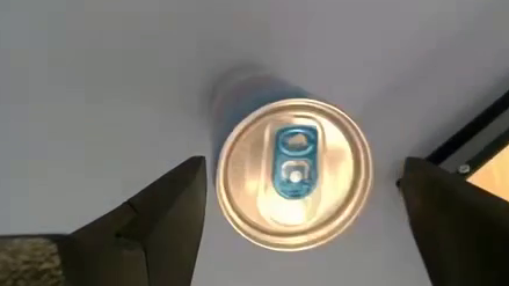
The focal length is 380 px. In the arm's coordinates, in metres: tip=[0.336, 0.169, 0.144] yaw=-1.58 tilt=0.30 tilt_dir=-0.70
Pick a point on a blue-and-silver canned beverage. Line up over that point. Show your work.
Blue-and-silver canned beverage: at (295, 173)
Going straight down, the gripper lands at: (299, 165)
Offset right in the image ~ -0.001 m
Offset up in the image ~ -0.002 m
Image right, in the arm's axes = (cos(yaw), sin(yaw)) = (cos(-1.58), sin(-1.58)) = (-0.009, -1.000)
Image up, in the arm's axes = (-sin(yaw), cos(yaw)) = (1.000, -0.009)
Move = offset right * image right + offset up * image up = -0.001 * (-0.009, -1.000) + (-0.002) * (1.000, -0.009) = (-0.002, 0.001) m
Target = tip + move = (0.336, 0.169) + (-0.002, 0.001) = (0.334, 0.170) m
Length of the move = sqrt((-0.002)**2 + 0.001**2) = 0.002 m
Lined up already (within 0.02 m)? 0.002 < 0.02, so yes
